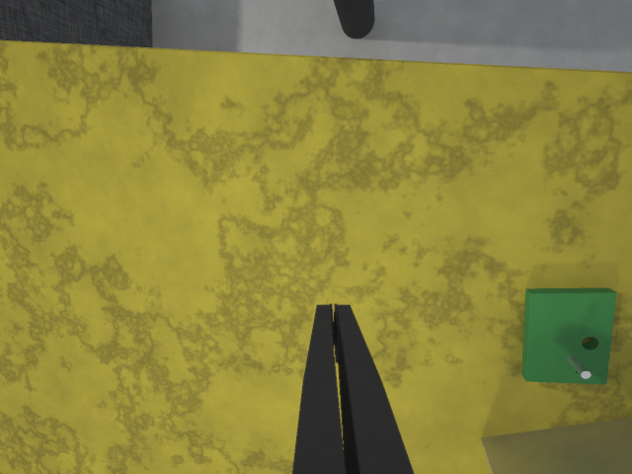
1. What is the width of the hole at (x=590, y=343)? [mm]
13 millimeters
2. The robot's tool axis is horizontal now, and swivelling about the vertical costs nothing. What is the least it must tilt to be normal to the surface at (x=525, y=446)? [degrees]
0°
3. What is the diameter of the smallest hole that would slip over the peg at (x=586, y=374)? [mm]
7 millimeters
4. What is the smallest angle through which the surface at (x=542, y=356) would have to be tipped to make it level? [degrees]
0°
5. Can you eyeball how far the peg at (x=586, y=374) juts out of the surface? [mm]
24 millimeters
